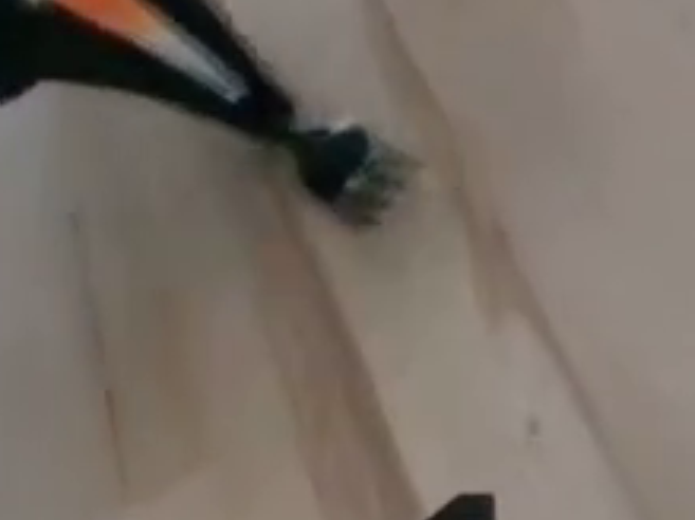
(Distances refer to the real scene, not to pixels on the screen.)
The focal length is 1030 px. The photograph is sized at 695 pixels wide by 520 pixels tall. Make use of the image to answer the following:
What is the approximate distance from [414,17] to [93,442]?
15.3 centimetres

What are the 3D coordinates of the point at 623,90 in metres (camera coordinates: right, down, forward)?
(0.072, -0.044, 0.265)

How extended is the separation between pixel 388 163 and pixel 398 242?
2.7 cm

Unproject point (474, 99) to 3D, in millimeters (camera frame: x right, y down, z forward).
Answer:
(36, -44, 287)

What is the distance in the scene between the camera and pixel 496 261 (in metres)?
0.258

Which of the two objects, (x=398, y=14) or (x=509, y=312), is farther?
(x=398, y=14)

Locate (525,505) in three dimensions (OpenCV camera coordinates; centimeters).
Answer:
(4.0, 5.5, 22.3)

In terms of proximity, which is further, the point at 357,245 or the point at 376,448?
the point at 357,245

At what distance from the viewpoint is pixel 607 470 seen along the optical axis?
0.713 ft

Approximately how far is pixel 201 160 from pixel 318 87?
4.2cm

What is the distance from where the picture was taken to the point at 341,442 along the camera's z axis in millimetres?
253

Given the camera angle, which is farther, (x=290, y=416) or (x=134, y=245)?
(x=134, y=245)

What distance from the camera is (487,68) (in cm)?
29.1

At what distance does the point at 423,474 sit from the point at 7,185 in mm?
191

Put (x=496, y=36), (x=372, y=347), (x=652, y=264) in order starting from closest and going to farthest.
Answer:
1. (x=652, y=264)
2. (x=372, y=347)
3. (x=496, y=36)

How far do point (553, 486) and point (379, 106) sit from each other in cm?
12.9

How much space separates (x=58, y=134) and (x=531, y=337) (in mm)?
191

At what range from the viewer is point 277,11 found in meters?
0.342

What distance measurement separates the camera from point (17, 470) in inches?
11.73

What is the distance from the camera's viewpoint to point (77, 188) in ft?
1.128

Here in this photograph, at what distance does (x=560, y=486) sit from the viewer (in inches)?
8.70

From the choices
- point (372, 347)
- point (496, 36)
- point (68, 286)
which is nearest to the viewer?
point (372, 347)

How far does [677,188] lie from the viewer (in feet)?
0.800
